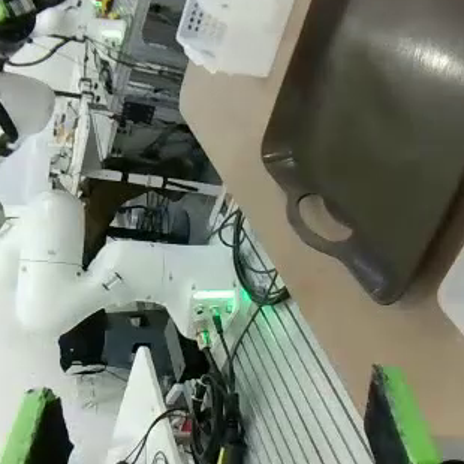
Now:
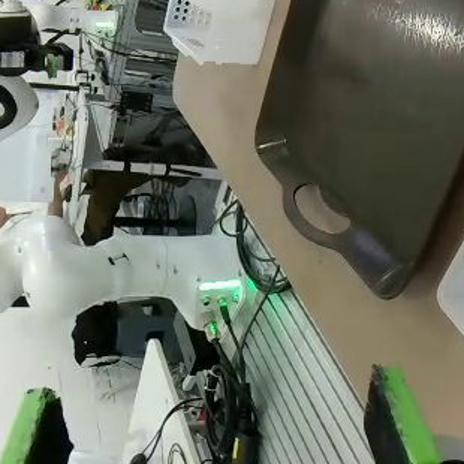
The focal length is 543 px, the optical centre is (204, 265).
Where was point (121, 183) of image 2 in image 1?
[118, 193]
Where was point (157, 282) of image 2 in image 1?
[153, 287]
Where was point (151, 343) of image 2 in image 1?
[141, 351]
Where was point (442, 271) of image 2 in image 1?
[443, 274]
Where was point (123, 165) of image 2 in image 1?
[121, 175]
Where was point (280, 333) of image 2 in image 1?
[271, 344]
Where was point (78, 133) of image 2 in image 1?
[78, 141]
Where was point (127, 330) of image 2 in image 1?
[114, 340]
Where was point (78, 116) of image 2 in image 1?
[79, 123]
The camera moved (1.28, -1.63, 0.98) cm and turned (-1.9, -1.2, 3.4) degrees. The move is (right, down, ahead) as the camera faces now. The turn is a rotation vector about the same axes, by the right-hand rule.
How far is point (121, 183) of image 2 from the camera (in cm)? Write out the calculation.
Match in image 1: (118, 193)
Lens distortion: small
Without the rotation = (118, 193) rotated by (1.9, 1.2, -3.4) degrees = (125, 180)
Parallax in x = 125 - 121 = 4 px, too small to triangulate
Depth ≈ 295.4 cm
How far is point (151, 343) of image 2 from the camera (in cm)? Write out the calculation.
Match in image 1: (141, 351)
Lens distortion: small
Without the rotation = (141, 351) rotated by (1.9, 1.2, -3.4) degrees = (157, 336)
Parallax in y = 336 - 343 = -7 px, too small to triangulate
Depth ≈ 132.3 cm
